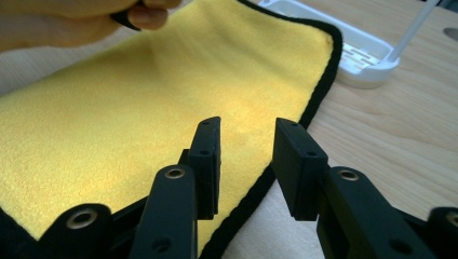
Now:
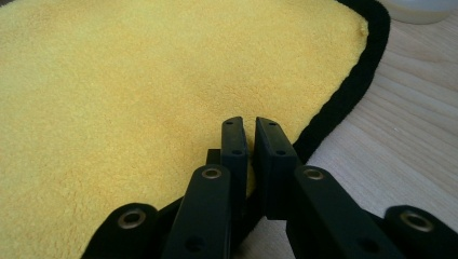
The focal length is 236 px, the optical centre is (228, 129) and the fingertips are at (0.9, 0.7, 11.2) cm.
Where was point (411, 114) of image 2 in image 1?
[362, 148]
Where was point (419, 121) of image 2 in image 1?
[368, 152]
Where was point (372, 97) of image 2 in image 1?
[334, 136]
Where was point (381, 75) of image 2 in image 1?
[341, 121]
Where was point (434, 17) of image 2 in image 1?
[374, 85]
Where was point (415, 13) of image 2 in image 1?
[361, 82]
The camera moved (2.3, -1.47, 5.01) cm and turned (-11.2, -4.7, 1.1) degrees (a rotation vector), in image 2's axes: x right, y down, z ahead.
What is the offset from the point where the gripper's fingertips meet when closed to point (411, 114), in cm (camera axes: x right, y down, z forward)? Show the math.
Match in image 1: (362, 148)
Lens distortion: small
Without the rotation = (362, 148) rotated by (11.2, 4.7, -1.1) degrees = (390, 99)
Shift in x = 390 - 411 = -21 px
Pixels from centre = 390 - 228 = 162 px
Depth = (focal length * move right - pixels from centre * move ahead) / shift = (236 * 2.3 - 162 * 5.01) / (-21) = (542.8 - 811.62) / (-21) = -268.82 / (-21) = 12.8 cm
Right of the camera = (x - centre x) * depth / focal length = (411 - 228) * 12.8 / 236 = 9.9 cm
Down from the camera = (y - centre y) * depth / focal length = (114 - 129) * 12.8 / 236 = -0.8 cm
Offset = (right, down, depth) - fingertips = (9.9, -0.8, 12.8) - (0.9, 0.7, 11.2) = (9.0, -1.5, 1.6) cm
Would the fingertips close on that exact spot? no
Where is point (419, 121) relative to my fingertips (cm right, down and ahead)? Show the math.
Match in image 1: (368, 152)
Lens distortion: small
Without the rotation = (368, 152) rotated by (11.2, 4.7, -1.1) degrees = (396, 103)
Shift in x = 396 - 419 = -23 px
Pixels from centre = 396 - 228 = 168 px
Depth = (focal length * move right - pixels from centre * move ahead) / shift = (236 * 2.3 - 168 * 5.01) / (-23) = (542.8 - 841.68) / (-23) = -298.88 / (-23) = 13.0 cm
Right of the camera: about 10.7 cm
Down from the camera: about -0.4 cm
Offset = (right, down, depth) - fingertips = (10.7, -0.4, 13.0) - (0.9, 0.7, 11.2) = (9.8, -1.1, 1.8) cm
Would the fingertips close on that exact spot? no
